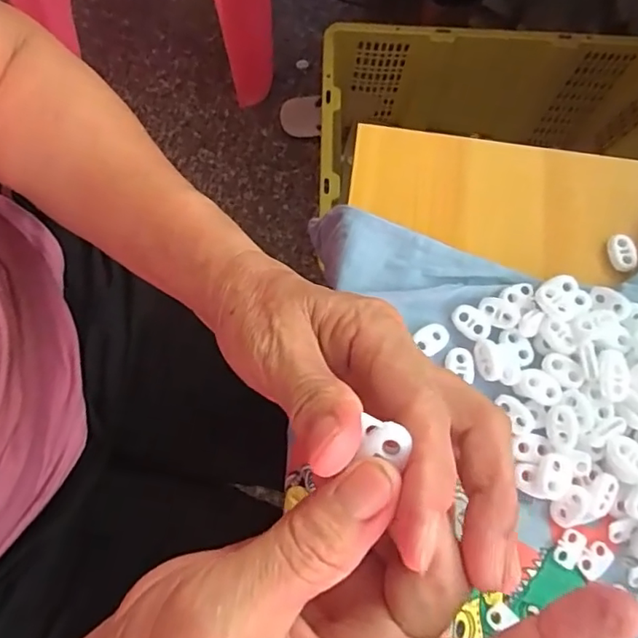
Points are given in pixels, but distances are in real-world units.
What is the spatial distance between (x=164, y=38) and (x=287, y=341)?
0.96m

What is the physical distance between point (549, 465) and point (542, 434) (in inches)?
0.64

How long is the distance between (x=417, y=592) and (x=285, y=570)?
0.143 feet

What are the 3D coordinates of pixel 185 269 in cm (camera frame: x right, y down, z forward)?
(-6.3, -2.4, 25.9)

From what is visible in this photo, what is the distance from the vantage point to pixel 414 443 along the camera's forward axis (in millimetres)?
170

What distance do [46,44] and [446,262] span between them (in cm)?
26.4

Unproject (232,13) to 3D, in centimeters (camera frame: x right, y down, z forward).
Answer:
(-12.9, -46.0, 78.4)

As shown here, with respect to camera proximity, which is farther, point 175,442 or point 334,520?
point 175,442

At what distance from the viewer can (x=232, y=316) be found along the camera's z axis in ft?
0.74

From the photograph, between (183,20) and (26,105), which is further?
(183,20)

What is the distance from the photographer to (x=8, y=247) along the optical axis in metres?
0.37

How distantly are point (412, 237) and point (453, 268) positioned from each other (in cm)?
3.0

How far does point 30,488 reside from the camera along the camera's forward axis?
0.37m

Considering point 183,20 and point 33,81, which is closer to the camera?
point 33,81

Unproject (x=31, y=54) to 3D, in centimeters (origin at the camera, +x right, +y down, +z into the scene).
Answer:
(-16.1, -14.8, 29.3)

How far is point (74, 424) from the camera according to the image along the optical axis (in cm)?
39.5

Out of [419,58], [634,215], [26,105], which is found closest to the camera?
[26,105]

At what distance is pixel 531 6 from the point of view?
979mm

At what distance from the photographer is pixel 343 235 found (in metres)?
0.32

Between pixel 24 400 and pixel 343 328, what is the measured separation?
0.24 metres

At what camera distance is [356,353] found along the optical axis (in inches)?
7.86

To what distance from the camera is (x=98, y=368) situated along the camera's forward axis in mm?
423

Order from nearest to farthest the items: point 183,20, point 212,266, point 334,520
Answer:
1. point 334,520
2. point 212,266
3. point 183,20
